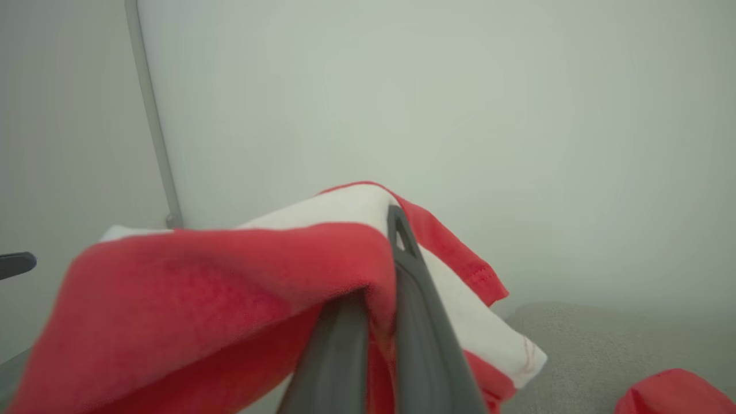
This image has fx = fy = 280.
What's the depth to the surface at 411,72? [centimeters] Somewhere near 52.9cm.
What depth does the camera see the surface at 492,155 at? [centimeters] Depth: 53.4cm.
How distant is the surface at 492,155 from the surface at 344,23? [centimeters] Roughly 37.7cm.
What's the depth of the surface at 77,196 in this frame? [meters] 0.629m from the camera.
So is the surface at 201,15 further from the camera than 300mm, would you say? Yes.
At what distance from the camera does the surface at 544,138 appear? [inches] Roughly 19.4in.
